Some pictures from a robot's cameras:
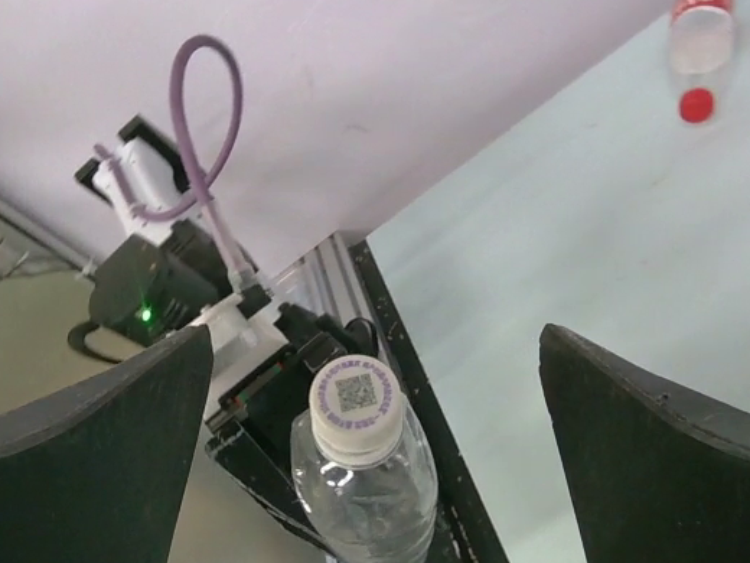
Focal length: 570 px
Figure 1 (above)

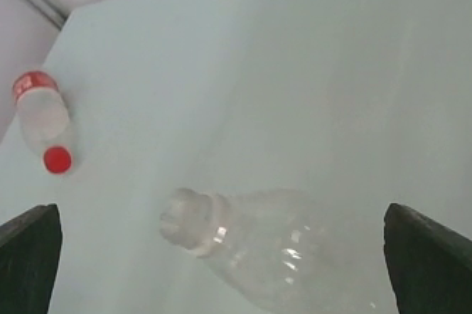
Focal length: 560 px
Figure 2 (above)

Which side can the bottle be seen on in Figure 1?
right
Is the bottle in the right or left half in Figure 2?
left
